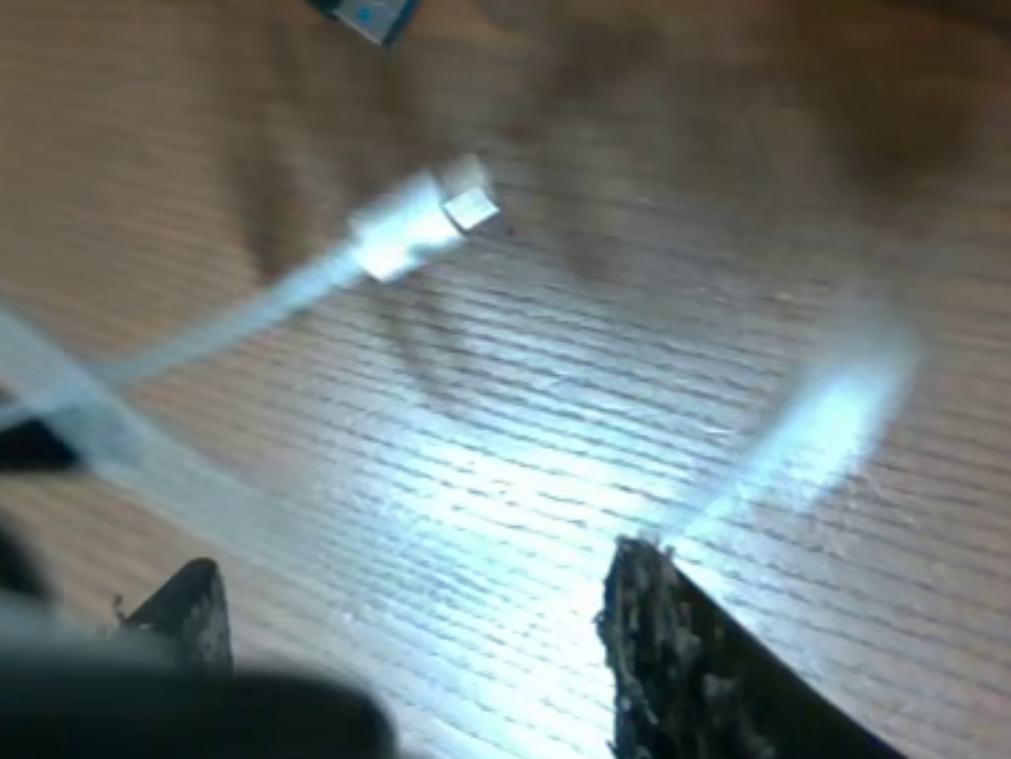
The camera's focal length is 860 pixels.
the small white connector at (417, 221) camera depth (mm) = 178
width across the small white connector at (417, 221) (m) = 0.016
